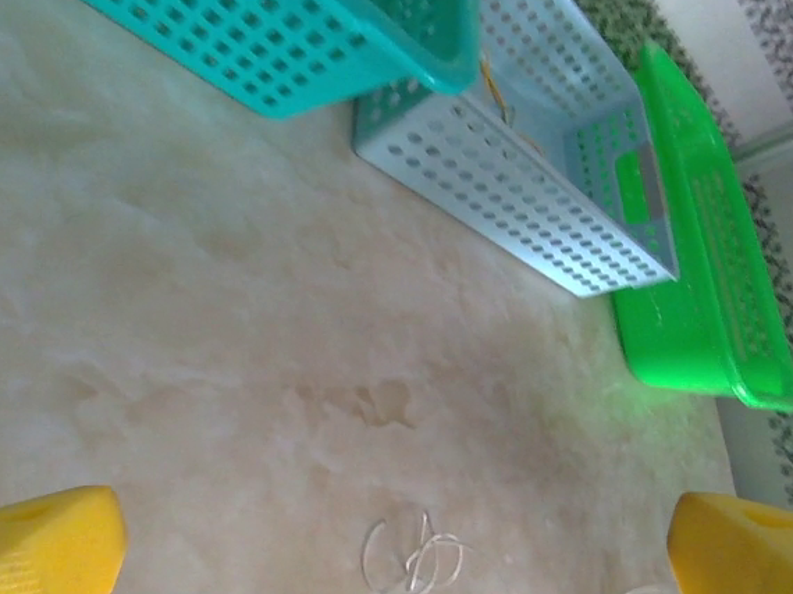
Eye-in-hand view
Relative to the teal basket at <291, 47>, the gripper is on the right.
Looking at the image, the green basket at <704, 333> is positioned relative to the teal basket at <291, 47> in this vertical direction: down.
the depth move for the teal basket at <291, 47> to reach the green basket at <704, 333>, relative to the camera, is farther
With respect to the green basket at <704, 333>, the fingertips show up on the left side of the frame.
